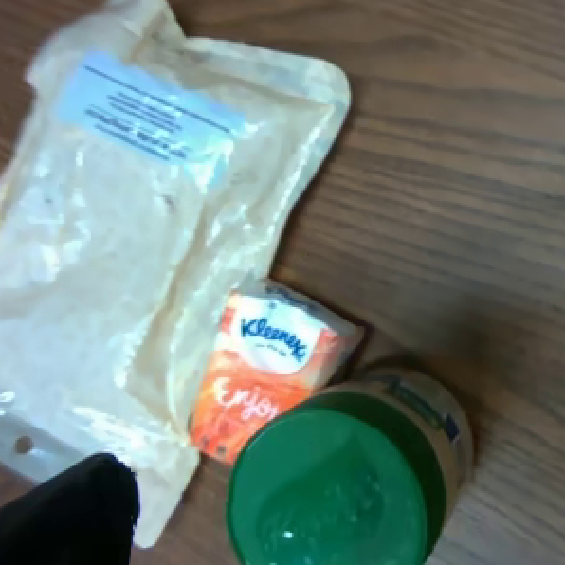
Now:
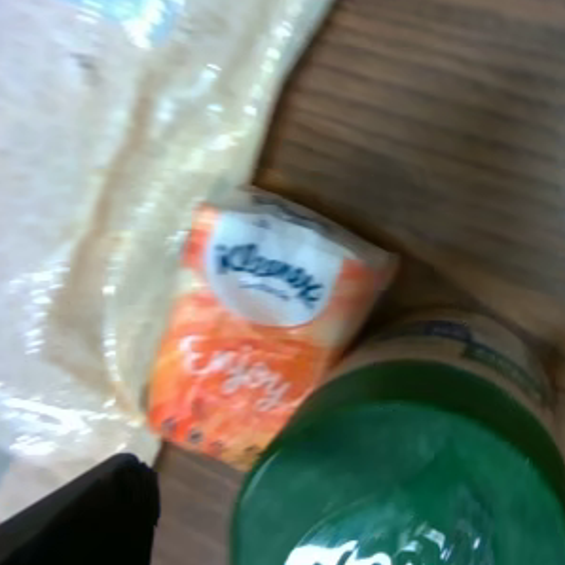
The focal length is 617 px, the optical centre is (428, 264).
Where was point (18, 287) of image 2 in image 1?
[115, 343]
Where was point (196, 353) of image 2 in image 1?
[224, 390]
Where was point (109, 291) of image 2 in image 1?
[172, 348]
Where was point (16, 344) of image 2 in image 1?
[110, 382]
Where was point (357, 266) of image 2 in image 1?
[330, 334]
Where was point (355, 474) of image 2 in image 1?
[299, 454]
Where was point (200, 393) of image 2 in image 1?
[226, 418]
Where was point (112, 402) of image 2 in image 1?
[169, 427]
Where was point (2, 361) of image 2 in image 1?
[100, 394]
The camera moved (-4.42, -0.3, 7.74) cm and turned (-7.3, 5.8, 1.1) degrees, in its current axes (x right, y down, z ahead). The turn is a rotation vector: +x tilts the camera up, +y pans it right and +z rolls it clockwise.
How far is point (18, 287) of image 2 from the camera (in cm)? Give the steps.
Same point in image 1: (115, 343)
Lens distortion: too large to triangulate
Depth ≈ 17.9 cm
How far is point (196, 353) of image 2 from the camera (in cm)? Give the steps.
Same point in image 1: (224, 390)
Lens distortion: small
Corrected for the turn = (224, 390) rotated by (7.3, -5.8, -1.1) degrees = (158, 318)
Parallax in x = 158 - 196 = -38 px
Pixels from centre = 158 - 428 = -270 px
Depth = (focal length × move right - pixels from centre × move ahead) / parallax = (617 × (-4.42) - (-270) × 7.74) / (-38) = (-2727.14 - (-2089.8)) / (-38) = -637.34 / (-38) = 16.8 cm
